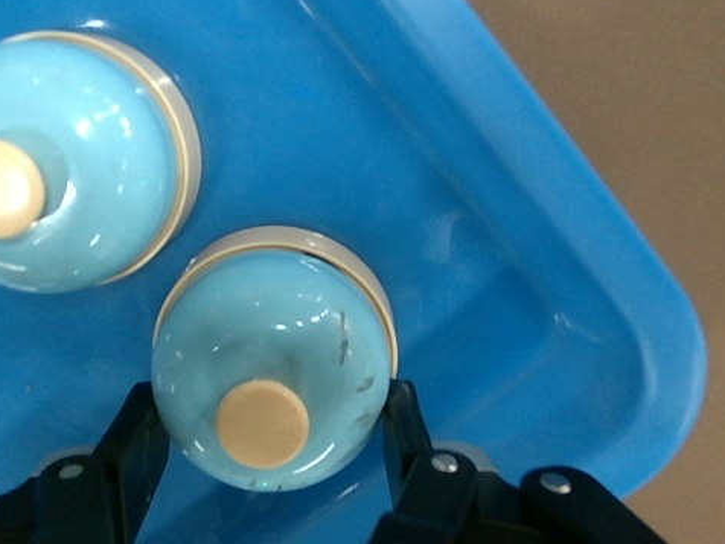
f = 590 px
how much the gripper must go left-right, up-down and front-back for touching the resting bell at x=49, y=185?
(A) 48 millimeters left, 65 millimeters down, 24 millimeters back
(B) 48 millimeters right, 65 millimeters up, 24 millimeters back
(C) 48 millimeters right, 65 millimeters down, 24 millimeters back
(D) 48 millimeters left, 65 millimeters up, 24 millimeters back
D

